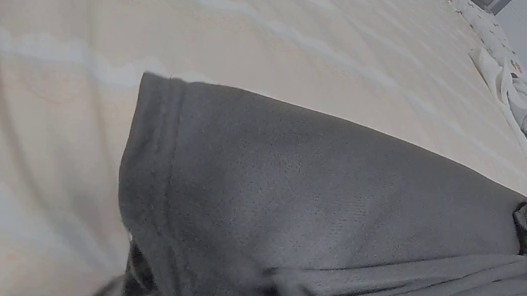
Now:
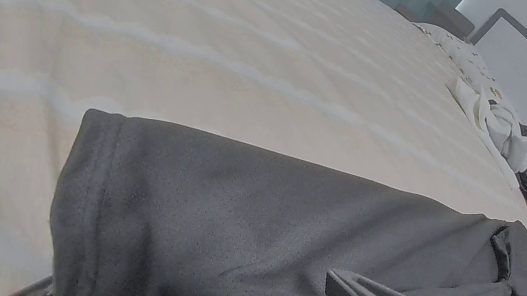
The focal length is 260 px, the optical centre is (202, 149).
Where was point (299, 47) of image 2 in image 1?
[334, 8]
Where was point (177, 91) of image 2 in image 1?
[222, 51]
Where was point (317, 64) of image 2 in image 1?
[352, 27]
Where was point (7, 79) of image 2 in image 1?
[32, 41]
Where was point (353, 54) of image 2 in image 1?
[384, 18]
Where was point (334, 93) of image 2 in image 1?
[371, 58]
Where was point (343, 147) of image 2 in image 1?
[384, 114]
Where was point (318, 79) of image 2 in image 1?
[356, 42]
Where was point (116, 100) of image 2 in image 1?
[158, 61]
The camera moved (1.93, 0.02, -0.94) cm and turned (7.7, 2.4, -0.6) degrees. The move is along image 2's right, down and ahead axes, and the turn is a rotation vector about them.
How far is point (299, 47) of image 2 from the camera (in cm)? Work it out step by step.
In image 1: (334, 8)
Lens distortion: too large to triangulate
Depth by eye ≈ 24.5 cm
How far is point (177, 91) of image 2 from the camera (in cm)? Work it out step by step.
In image 1: (222, 51)
Lens distortion: small
Without the rotation = (222, 51) rotated by (-7.7, -2.4, 0.6) degrees = (211, 90)
Disparity in x = 211 − 177 = 34 px
Pixels from centre = 211 − 202 = 9 px
Depth = (focal length × move right − pixels from centre × move ahead) / disparity = (260 × 1.93 − 9 × (-0.94)) / 34 = (501.8 − (-8.46)) / 34 = 510.26 / 34 = 15.0 cm
